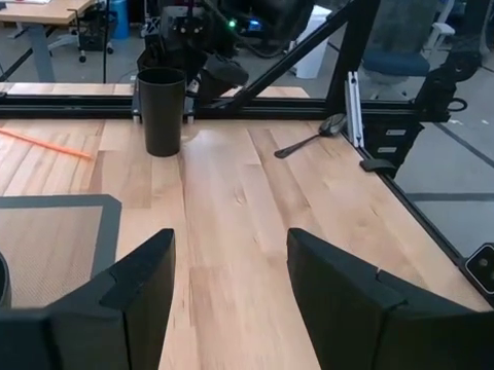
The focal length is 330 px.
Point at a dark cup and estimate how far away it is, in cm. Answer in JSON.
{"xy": [165, 116], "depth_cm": 52.6}
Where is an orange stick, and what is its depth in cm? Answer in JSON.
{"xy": [62, 149], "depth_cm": 56.2}
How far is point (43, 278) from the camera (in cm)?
36.5
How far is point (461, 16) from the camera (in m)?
0.651
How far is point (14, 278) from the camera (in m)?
0.362
